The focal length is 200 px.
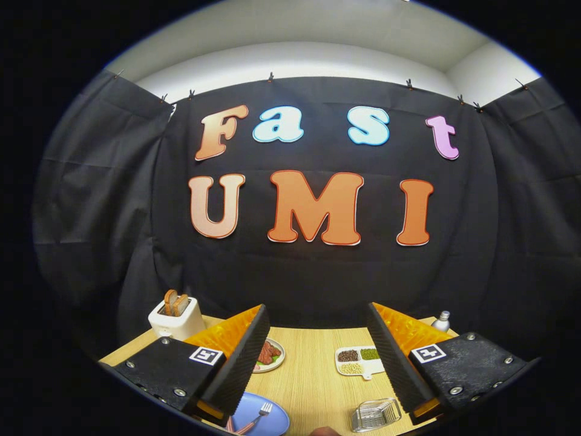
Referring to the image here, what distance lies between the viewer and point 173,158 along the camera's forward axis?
33.71 inches

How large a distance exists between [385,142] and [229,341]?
860 millimetres

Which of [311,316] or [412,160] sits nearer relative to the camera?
[412,160]

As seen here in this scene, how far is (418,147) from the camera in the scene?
66.7cm

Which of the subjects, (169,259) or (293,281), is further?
(169,259)

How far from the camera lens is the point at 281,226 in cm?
76.7

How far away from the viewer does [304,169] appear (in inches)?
29.54

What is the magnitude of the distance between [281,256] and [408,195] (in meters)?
0.578

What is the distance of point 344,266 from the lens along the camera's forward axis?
2.387 feet

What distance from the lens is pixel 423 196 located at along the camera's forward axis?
66.8 centimetres

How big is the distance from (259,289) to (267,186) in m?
0.487

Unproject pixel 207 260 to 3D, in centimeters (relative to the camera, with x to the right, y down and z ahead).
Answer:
(-38.5, 21.7, 83.9)

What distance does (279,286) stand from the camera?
774 millimetres

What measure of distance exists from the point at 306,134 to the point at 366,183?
33.8 centimetres

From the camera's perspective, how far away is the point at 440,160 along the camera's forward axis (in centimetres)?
64.9

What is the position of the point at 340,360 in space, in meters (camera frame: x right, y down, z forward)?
(0.126, 0.474, 0.417)
